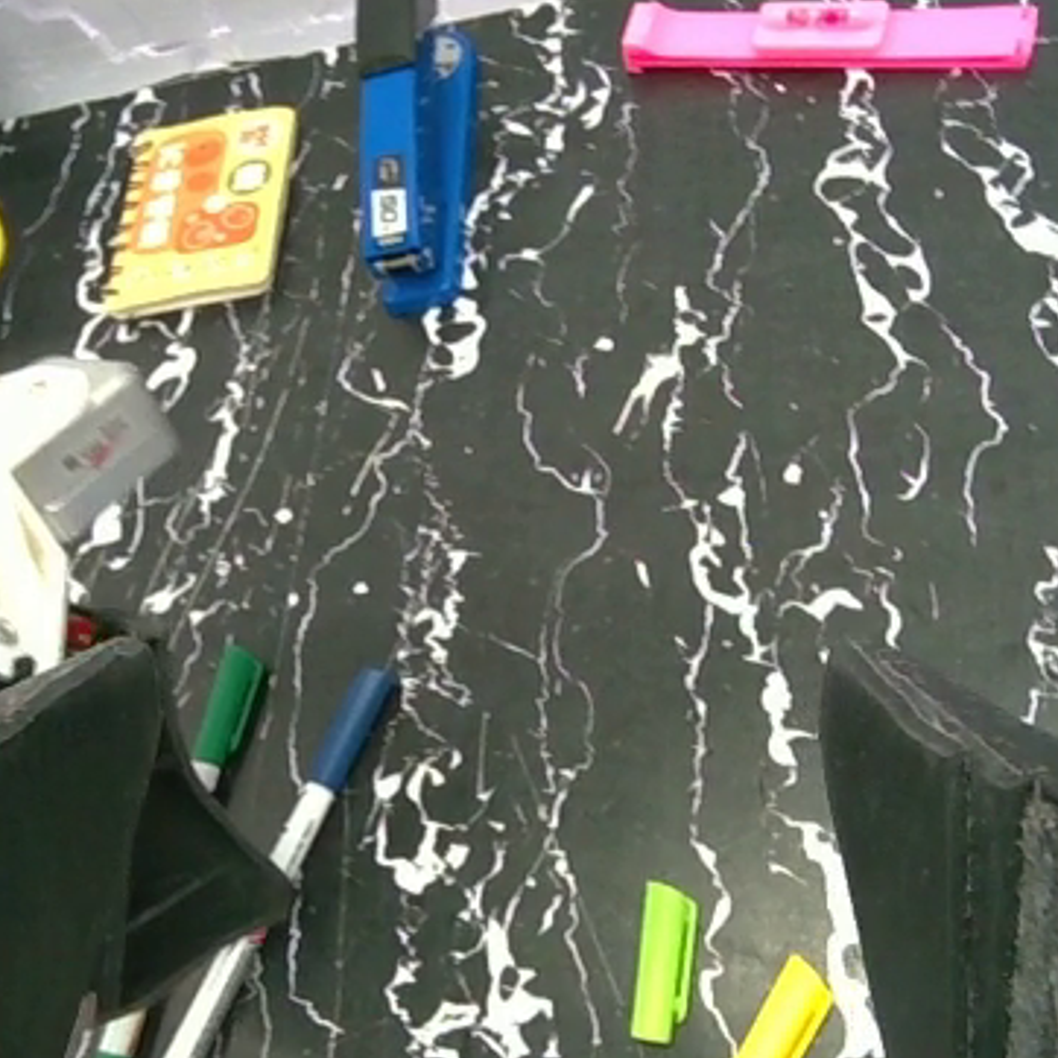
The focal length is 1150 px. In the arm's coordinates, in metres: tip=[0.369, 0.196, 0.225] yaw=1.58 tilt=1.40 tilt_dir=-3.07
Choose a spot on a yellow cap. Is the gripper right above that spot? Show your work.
Yellow cap: at (796, 1006)
Spot straight below the gripper: (748, 931)
Offset right in the picture ≈ 0.013 m
Offset up in the picture ≈ -0.022 m
Picture right, in the arm's axes = (cos(yaw), sin(yaw)) = (cos(1.58), sin(1.58)) = (-0.009, 1.000)
Picture up, in the arm's axes = (-sin(yaw), cos(yaw)) = (-1.000, -0.009)
Move = offset right × picture right + offset up × picture up = 0.013 × (-0.009, 1.000) + (-0.022) × (-1.000, -0.009) = (0.022, 0.013) m
New position = tip + move = (0.369, 0.196) + (0.022, 0.013) = (0.391, 0.209) m
Length of the move = √(0.022² + 0.013²) = 0.026 m
Lined up (within 0.02 m)? 0.026 ≥ 0.02, so no
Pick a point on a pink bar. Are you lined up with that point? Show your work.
Pink bar: at (790, 33)
Spot straight below the gripper: (748, 931)
Offset right in the picture ≈ 0.052 m
Offset up in the picture ≈ 0.331 m
Picture right, in the arm's axes = (cos(yaw), sin(yaw)) = (cos(1.58), sin(1.58)) = (-0.009, 1.000)
Picture up, in the arm's axes = (-sin(yaw), cos(yaw)) = (-1.000, -0.009)
Move = offset right × picture right + offset up × picture up = 0.052 × (-0.009, 1.000) + 0.331 × (-1.000, -0.009) = (-0.331, 0.049) m
New position = tip + move = (0.369, 0.196) + (-0.331, 0.049) = (0.038, 0.245) m
Length of the move = √((-0.331)² + 0.049²) = 0.335 m
Lined up (within 0.02 m)? 0.335 ≥ 0.02, so no
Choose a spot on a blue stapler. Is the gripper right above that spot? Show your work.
Blue stapler: at (413, 62)
Spot straight below the gripper: (748, 931)
Offset right in the picture ≈ -0.091 m
Offset up in the picture ≈ 0.324 m
Picture right, in the arm's axes = (cos(yaw), sin(yaw)) = (cos(1.58), sin(1.58)) = (-0.009, 1.000)
Picture up, in the arm's axes = (-sin(yaw), cos(yaw)) = (-1.000, -0.009)
Move = offset right × picture right + offset up × picture up = -0.091 × (-0.009, 1.000) + 0.324 × (-1.000, -0.009) = (-0.323, -0.094) m
New position = tip + move = (0.369, 0.196) + (-0.323, -0.094) = (0.046, 0.102) m
Length of the move = √((-0.323)² + (-0.094)²) = 0.336 m
Lined up (within 0.02 m)? 0.336 ≥ 0.02, so no
